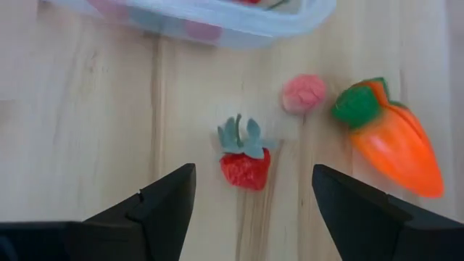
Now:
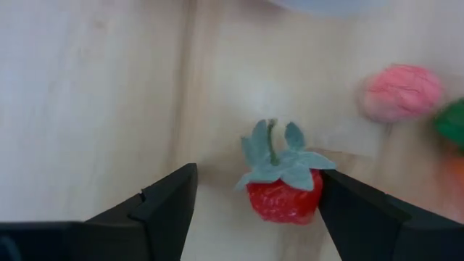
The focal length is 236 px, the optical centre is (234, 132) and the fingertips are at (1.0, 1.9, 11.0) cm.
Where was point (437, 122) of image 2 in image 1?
[333, 110]
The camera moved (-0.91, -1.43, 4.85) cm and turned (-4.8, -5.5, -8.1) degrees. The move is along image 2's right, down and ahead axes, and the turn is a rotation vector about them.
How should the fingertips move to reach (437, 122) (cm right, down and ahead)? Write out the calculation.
Same point in image 1: (333, 110)
Lens distortion: small
With the camera's turn undone = (333, 110) rotated by (4.8, 5.5, 8.1) degrees = (366, 105)
Parallax in x = 366 - 437 = -71 px
Pixels from centre = 366 - 234 = 132 px
Depth = (focal length · move right - pixels from centre · move ahead) / parallax = (236 · (-0.91) - 132 · 4.85) / (-71) = (-214.76 - 640.2) / (-71) = -854.96 / (-71) = 12.0 cm
Right of the camera ≈ 10.5 cm
Down from the camera ≈ -0.5 cm
From the fingertips = (right, down, depth) - fingertips = (10.5, -0.5, 12.0) - (1.0, 1.9, 11.0) = (9.5, -2.4, 1.0) cm
Between the fingers? no
